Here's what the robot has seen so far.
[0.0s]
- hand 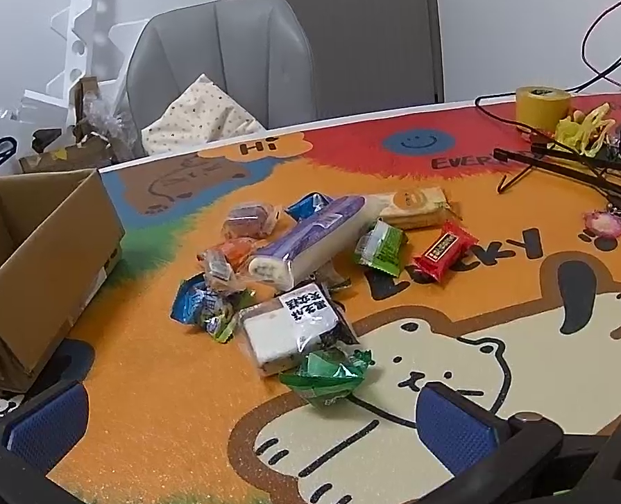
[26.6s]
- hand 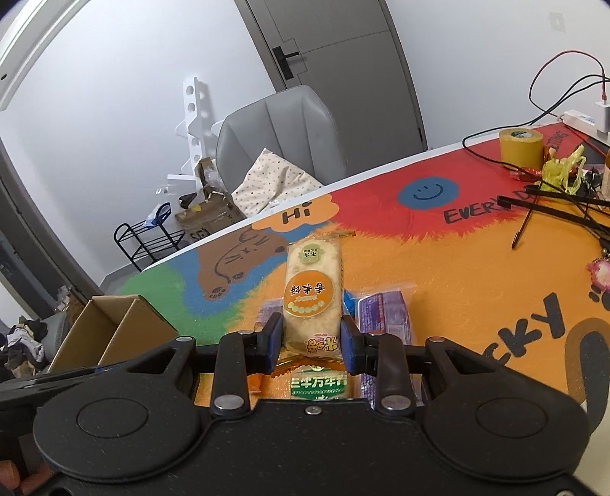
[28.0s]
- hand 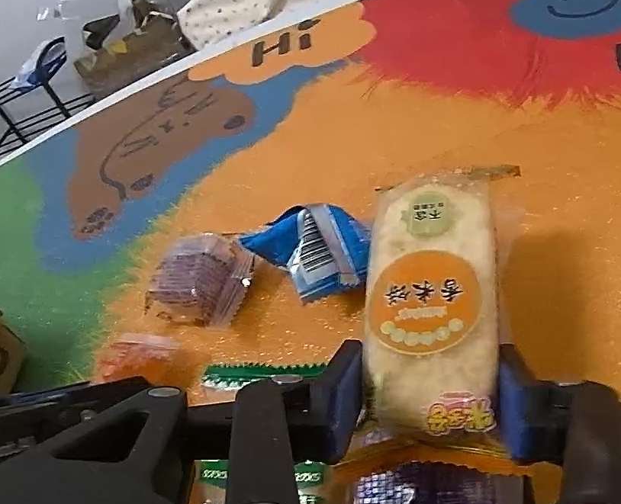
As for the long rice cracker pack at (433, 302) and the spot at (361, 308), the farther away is the spot at (361, 308).
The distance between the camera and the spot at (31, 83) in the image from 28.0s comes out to 1.730 metres.
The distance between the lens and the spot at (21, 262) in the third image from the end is 0.351 metres.
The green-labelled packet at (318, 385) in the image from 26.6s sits 0.212 metres from the camera.
